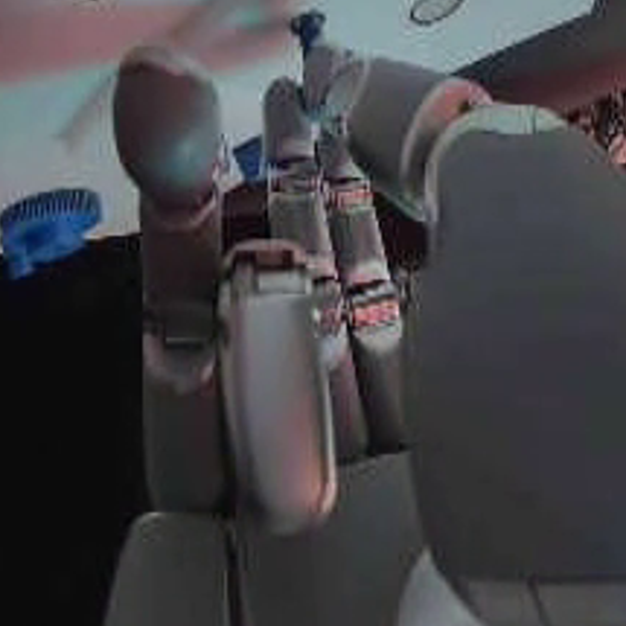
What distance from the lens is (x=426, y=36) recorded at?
157mm

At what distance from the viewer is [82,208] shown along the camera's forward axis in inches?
8.66

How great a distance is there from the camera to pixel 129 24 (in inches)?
4.00

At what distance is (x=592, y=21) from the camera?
184mm

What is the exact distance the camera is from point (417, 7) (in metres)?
0.130

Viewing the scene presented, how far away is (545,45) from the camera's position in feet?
0.697

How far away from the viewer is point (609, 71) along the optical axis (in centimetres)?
31.9

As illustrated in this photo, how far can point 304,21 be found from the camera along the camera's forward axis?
4.63 inches

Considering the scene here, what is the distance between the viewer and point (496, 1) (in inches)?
5.50
